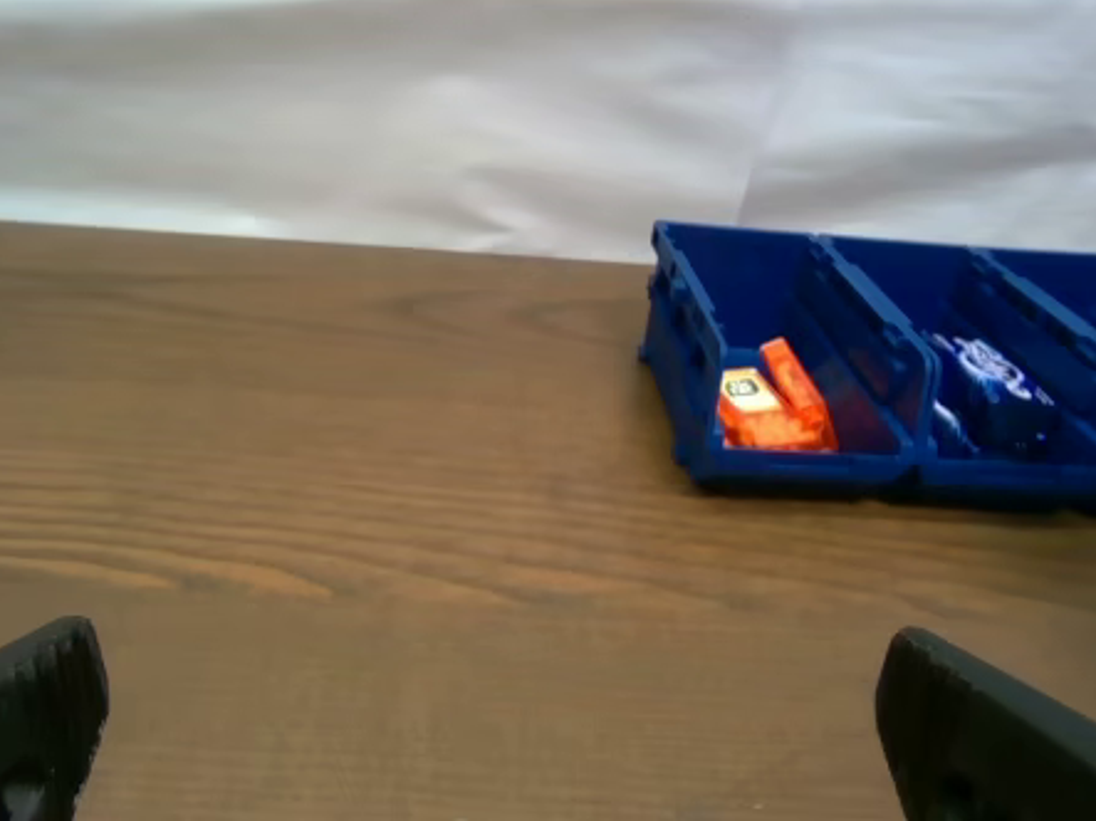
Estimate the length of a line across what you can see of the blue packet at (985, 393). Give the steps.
True size: about 4.1 cm
Endpoints: (959, 423), (1012, 364)
Size in pixels = sqrt((1012 - 959)^2 + (423 - 364)^2) = 79 px
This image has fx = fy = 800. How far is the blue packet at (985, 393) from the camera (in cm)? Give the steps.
Distance = focal length * true size / size in pixels = 800 * 4.1 / 79 = 41.5 cm
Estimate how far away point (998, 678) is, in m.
0.078
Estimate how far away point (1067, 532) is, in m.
0.389
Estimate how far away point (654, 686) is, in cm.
29.7
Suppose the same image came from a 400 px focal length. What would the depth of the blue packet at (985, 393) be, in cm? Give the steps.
Distance = focal length * true size / size in pixels = 400 * 4.1 / 79 = 20.8 cm
